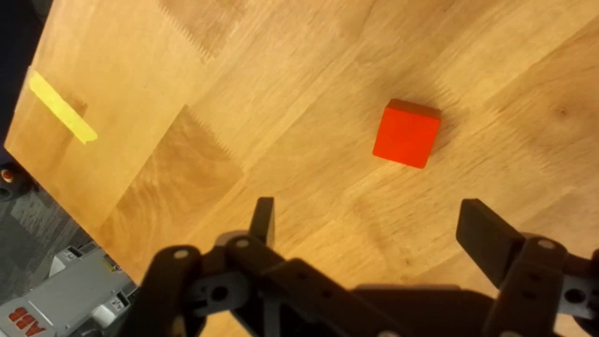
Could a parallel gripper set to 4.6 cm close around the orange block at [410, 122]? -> yes
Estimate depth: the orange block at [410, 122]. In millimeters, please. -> 205 mm
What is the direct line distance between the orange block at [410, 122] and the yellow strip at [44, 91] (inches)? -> 14.0 in
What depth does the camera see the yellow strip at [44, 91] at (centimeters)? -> 34.5 cm
